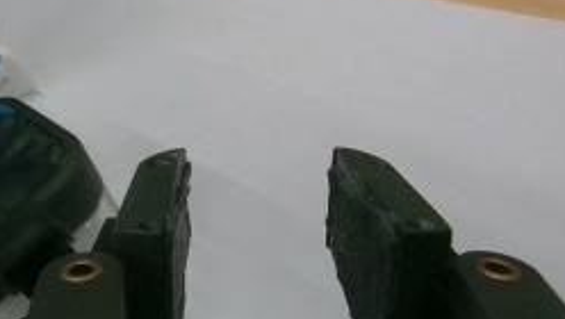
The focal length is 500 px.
* **the spot at [48, 92] rearward offset from the spot at [486, 105]:** 73 millimeters
* **nearer the camera, the spot at [445, 274] or the spot at [165, 103]:** the spot at [445, 274]
* **the spot at [74, 46] distance to camera:** 371 millimeters
* **distance from camera to the spot at [178, 94]:** 309 millimeters
* **the spot at [431, 183] range from camera:** 236 millimeters
